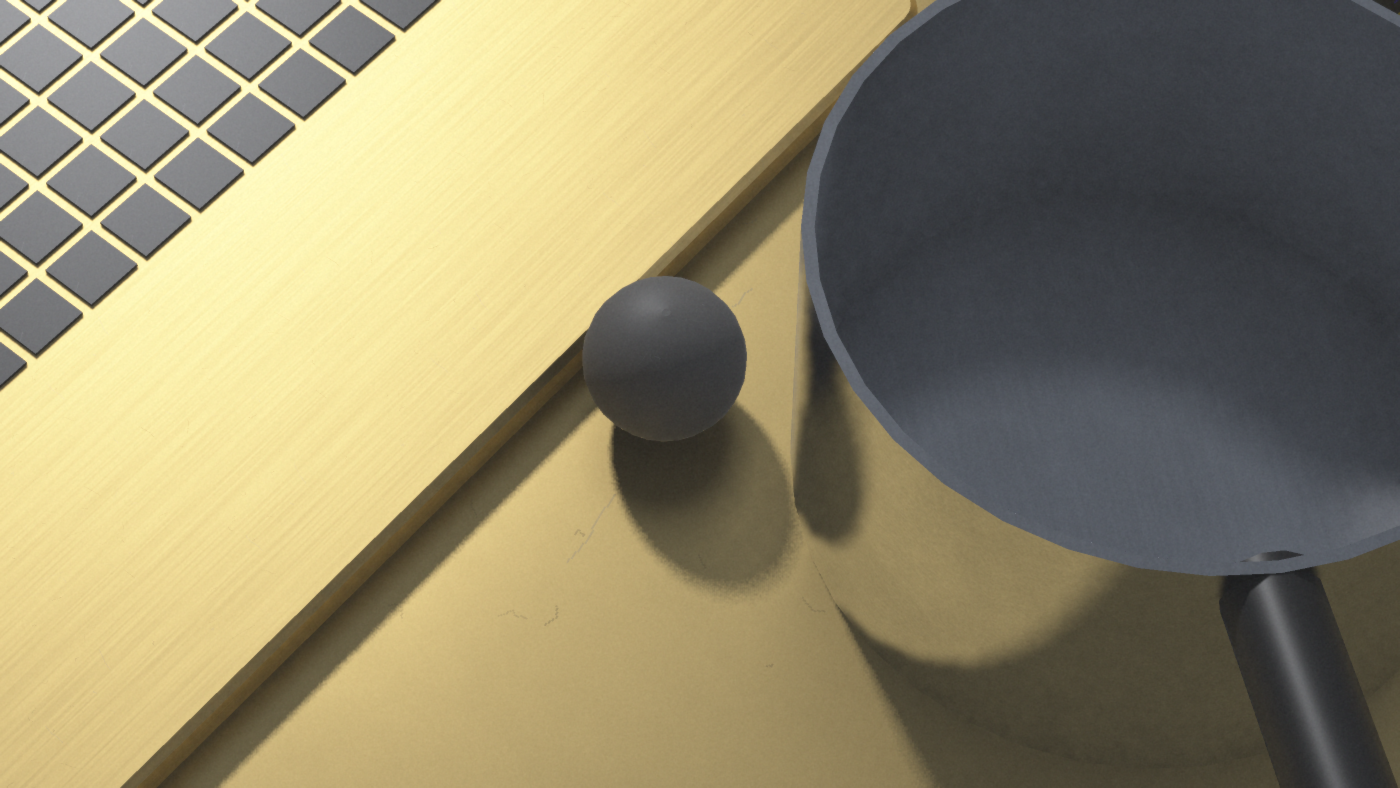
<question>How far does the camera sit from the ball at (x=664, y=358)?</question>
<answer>Approx. 76.2 centimeters.</answer>
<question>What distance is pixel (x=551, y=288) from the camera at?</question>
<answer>Approx. 80.2 centimeters.</answer>
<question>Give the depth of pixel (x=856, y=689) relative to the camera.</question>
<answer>Approx. 75.8 centimeters.</answer>
